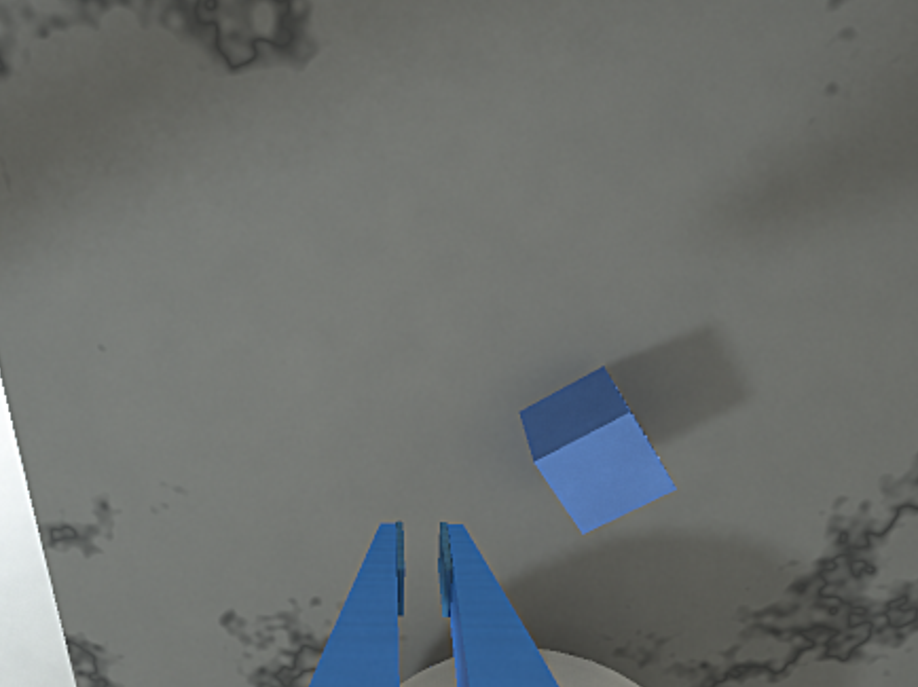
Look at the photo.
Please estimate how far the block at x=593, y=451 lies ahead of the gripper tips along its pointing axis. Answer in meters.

0.070 meters

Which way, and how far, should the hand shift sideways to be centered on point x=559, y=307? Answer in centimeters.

5.6 centimeters right

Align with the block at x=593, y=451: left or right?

Right

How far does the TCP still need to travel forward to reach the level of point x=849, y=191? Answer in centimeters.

10.4 centimeters

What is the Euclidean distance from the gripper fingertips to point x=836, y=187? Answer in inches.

7.6 inches

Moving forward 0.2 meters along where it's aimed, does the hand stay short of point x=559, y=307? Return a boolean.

False

